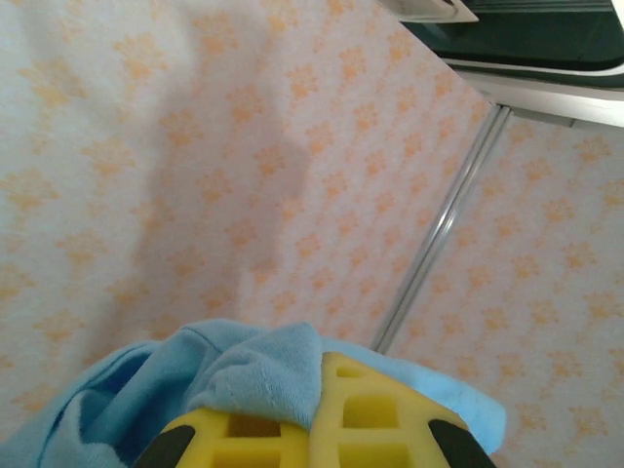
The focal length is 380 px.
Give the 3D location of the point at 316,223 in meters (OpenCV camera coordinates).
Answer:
(0.017, -0.020, 0.700)

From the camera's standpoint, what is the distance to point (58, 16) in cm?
38.7

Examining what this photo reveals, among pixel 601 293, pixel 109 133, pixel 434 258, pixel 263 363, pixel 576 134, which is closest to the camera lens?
pixel 263 363

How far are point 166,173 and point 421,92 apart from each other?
481mm

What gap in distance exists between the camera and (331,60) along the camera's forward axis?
58.3 centimetres

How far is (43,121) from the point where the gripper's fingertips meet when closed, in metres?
0.461

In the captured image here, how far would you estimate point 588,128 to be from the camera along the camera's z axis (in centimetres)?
70.5

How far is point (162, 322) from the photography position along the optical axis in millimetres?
607

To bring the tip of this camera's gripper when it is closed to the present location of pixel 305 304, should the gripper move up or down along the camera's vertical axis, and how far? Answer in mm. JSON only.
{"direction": "down", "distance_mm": 106}

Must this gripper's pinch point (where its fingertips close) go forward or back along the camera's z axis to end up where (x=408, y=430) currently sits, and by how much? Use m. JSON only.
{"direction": "back", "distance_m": 0.033}

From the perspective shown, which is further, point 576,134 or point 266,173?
point 576,134

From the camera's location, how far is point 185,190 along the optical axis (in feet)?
1.771

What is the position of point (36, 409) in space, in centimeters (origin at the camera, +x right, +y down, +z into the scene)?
(-39.1, 25.3, 54.9)

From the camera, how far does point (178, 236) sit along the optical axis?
56.3 centimetres

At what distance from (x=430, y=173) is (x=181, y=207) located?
0.519 meters

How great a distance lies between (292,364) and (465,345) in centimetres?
84.7

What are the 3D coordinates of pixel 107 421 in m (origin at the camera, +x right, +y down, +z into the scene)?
(-0.050, 0.046, 0.094)

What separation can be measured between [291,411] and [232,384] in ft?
0.038

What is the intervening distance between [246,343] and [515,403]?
82.4 centimetres

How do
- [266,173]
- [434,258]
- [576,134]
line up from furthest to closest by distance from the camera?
[434,258] > [576,134] > [266,173]

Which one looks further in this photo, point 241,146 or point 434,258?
point 434,258

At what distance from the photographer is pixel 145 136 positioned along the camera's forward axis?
481mm

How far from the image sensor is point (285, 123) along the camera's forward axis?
58.3 centimetres

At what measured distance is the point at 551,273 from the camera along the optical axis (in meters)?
0.718

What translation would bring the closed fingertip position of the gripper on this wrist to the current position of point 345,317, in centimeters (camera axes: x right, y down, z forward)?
(8.6, 15.2, 77.4)

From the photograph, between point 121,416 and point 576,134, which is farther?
point 576,134

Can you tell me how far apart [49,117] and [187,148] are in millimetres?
158
